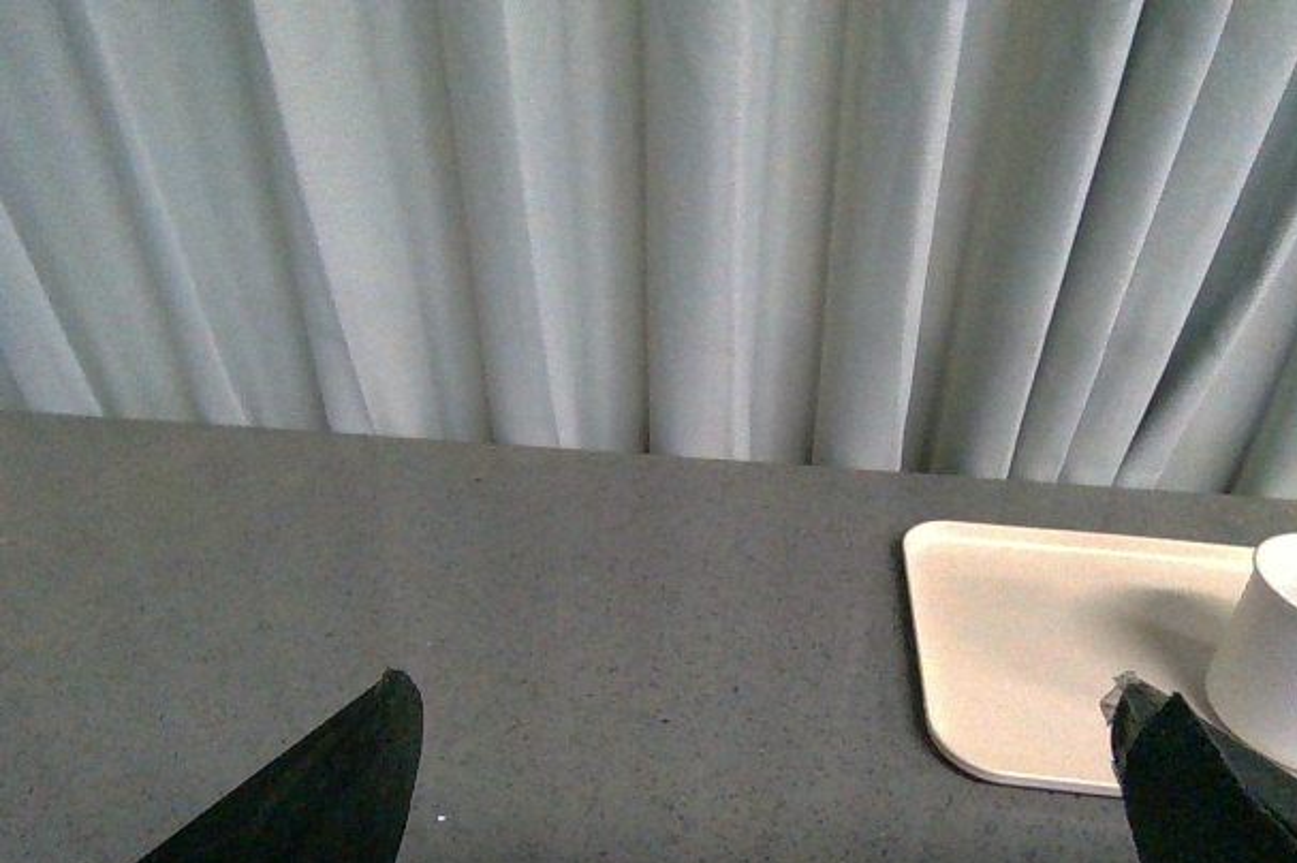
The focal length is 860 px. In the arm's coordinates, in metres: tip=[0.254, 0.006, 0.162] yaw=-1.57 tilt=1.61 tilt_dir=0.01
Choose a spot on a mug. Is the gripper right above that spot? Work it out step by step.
Mug: pixel (1289, 667)
Going straight down, the gripper lands: below the image
Offset right in the image ≈ 0.260 m
Offset up in the image ≈ 0.218 m
Image right, in the arm's axes = (cos(yaw), sin(yaw)) = (cos(-1.57), sin(-1.57)) = (0.001, -1.000)
Image up, in the arm's axes = (-sin(yaw), cos(yaw)) = (1.000, 0.001)
Move = offset right × image right + offset up × image up = 0.260 × (0.001, -1.000) + 0.218 × (1.000, 0.001) = (0.218, -0.260) m
Goal = tip + move = (0.254, 0.006) + (0.218, -0.260) = (0.472, -0.254) m
Distance to move = √(0.218² + (-0.260)²) = 0.339 m
Lined up (within 0.02 m)? 0.339 ≥ 0.02, so no
